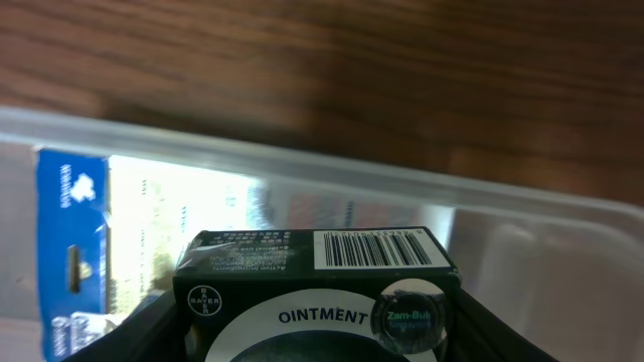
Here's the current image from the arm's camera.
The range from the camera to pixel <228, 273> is 7.0 cm.
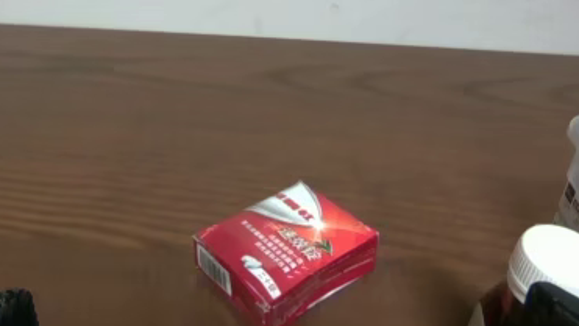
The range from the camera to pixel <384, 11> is 60.3 cm.
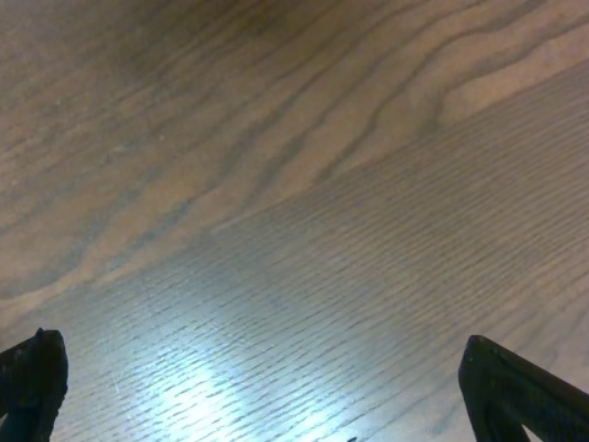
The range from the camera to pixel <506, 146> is 24.5 cm.
